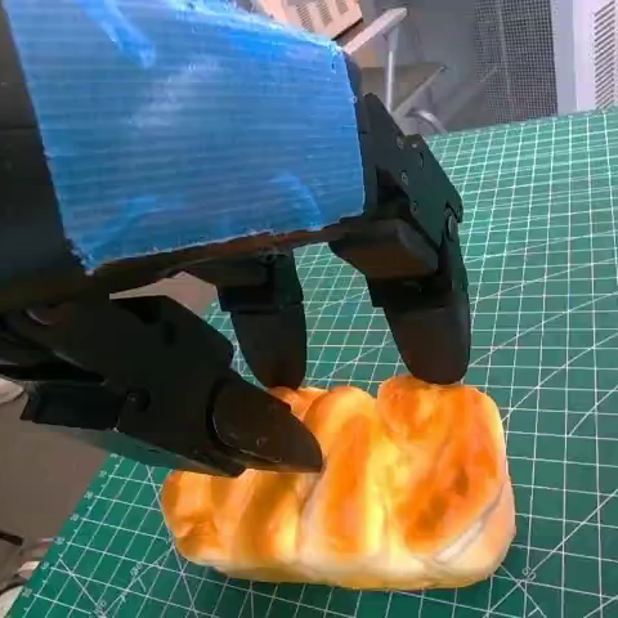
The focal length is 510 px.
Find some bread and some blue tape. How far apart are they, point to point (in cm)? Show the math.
Bread: pixel (406, 509), depth ≈ 13.3 cm
Blue tape: pixel (188, 174), depth ≈ 6.0 cm
Offset across the image ≈ 7.6 cm
Depth offset = 13.3 - 6.0 = 7.3 cm
Distance = √(offset across the image² + depth offset²) = √(7.6² + 7.3²) = 10.5 cm
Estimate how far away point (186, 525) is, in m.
0.151
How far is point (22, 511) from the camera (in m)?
1.308
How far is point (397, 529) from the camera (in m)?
0.131
